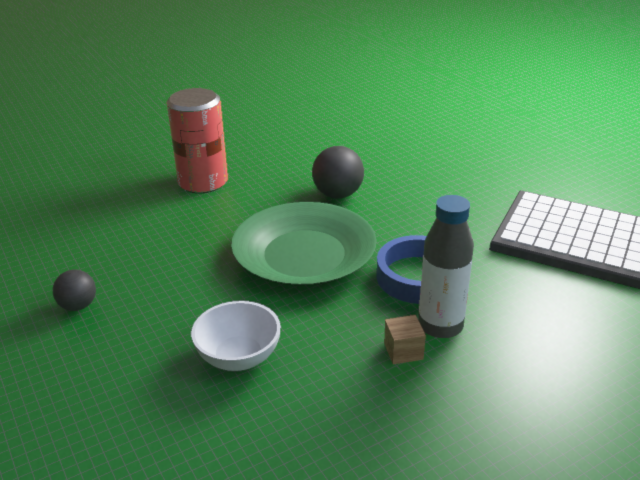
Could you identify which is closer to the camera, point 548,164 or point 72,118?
point 548,164

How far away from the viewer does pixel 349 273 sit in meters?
0.775

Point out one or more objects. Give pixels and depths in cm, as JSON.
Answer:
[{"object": "cube", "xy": [404, 339], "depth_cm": 67.8}, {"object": "bowl", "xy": [236, 335], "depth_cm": 72.3}]

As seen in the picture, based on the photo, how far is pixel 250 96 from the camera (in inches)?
48.02

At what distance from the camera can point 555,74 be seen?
1280mm

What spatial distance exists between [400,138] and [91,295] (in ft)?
1.726

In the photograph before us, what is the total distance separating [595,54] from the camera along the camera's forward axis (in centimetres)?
135.8

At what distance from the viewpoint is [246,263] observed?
79.7 cm

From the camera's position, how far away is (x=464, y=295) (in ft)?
2.301

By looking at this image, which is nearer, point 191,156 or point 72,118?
point 191,156

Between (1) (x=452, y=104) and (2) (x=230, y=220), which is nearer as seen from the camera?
(2) (x=230, y=220)

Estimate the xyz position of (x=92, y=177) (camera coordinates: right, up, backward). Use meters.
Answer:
(-0.309, 0.085, -1.000)

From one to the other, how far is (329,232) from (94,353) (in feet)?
0.995

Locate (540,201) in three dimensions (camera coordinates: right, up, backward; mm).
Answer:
(270, 47, -900)

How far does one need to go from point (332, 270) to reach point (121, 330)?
0.232 metres

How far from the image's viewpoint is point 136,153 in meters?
1.056

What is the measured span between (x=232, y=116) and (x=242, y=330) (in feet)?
1.703

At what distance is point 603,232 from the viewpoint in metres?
0.842
